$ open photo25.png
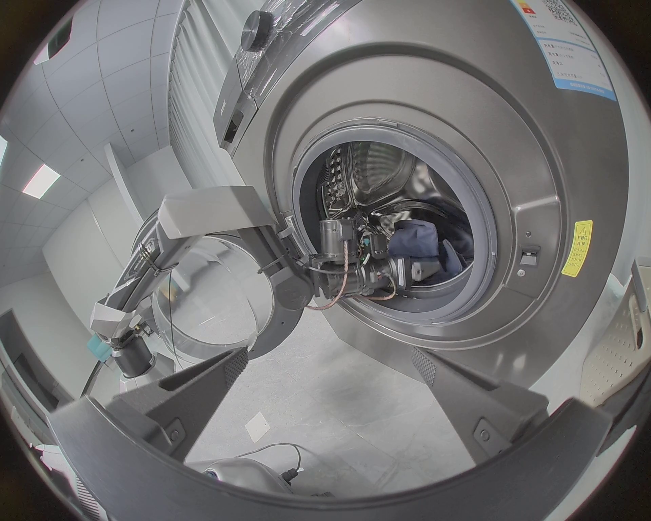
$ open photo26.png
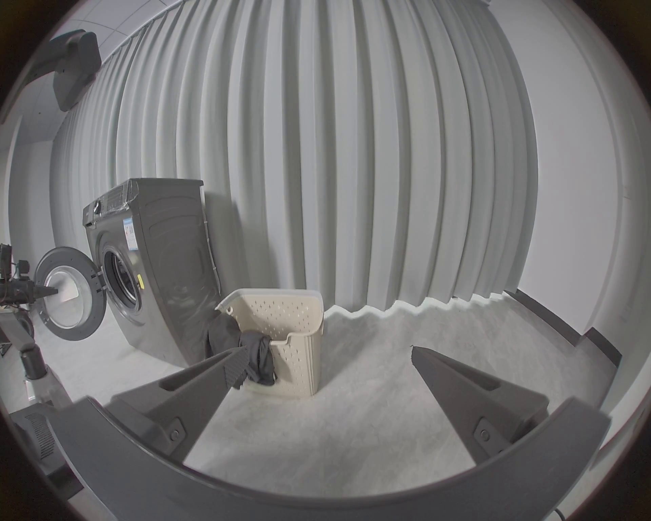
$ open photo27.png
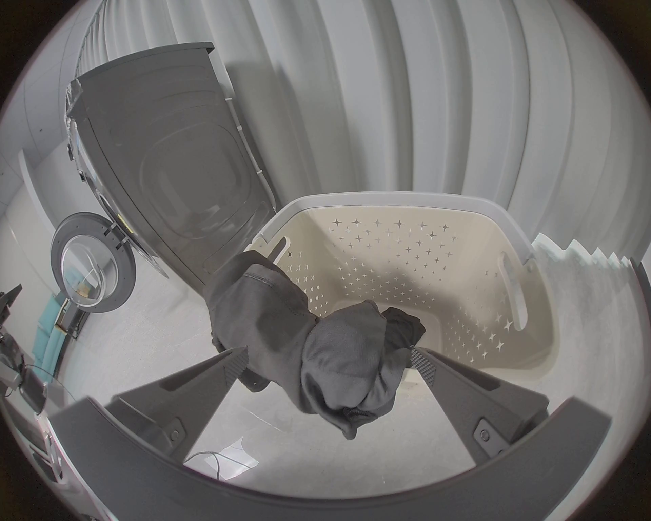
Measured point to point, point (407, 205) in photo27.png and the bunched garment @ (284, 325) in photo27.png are twenty-six centimetres apart.
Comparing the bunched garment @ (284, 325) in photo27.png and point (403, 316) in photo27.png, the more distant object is point (403, 316) in photo27.png.
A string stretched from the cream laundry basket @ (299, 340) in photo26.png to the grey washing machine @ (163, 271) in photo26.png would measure fifty-eight centimetres.
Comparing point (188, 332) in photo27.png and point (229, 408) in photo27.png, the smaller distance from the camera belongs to point (229, 408) in photo27.png.
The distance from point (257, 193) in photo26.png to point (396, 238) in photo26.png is eighty-one centimetres.
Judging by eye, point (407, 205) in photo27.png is twenty-seven centimetres from the camera.
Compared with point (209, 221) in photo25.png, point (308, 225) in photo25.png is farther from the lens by fifteen centimetres.
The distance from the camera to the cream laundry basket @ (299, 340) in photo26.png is forty-seven centimetres.
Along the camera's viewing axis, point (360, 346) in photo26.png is eighty-three centimetres out.
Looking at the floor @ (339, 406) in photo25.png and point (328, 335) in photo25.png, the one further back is point (328, 335) in photo25.png.
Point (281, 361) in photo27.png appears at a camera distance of fourteen centimetres.
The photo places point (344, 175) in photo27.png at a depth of sixty-two centimetres.
